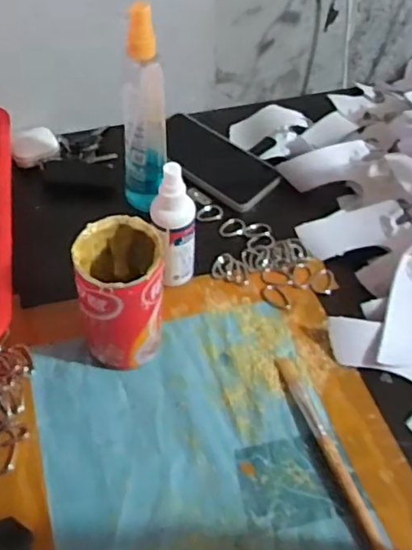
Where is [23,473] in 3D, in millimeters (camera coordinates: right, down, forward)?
(-133, 143, 422)

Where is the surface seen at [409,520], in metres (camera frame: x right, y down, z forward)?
(0.143, 0.172, 0.423)

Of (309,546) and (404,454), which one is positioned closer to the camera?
(309,546)

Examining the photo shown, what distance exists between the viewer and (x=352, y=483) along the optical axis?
0.426m

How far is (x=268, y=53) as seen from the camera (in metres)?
0.795

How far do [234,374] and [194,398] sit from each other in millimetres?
39

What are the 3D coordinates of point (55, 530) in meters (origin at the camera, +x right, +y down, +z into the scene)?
(-0.102, 0.172, 0.399)

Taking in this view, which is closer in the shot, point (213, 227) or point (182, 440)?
point (182, 440)

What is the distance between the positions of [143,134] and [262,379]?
24.5 centimetres

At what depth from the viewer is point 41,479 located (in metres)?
0.420

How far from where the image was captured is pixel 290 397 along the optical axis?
1.539 feet

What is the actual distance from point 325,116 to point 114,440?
0.443 meters

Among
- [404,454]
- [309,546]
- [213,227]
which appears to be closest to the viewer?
[309,546]

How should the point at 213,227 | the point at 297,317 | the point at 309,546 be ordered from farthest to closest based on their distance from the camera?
1. the point at 213,227
2. the point at 297,317
3. the point at 309,546

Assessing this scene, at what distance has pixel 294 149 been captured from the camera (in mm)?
591

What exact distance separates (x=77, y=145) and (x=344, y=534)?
0.453m

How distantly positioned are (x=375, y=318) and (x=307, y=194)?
0.185 metres

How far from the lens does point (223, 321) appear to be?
1.666 ft

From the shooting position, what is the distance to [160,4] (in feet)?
1.910

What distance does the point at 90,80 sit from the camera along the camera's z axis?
0.619 metres

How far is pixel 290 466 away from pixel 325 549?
2.25 inches

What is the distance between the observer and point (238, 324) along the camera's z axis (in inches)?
20.05

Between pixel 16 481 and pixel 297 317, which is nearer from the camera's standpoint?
pixel 16 481
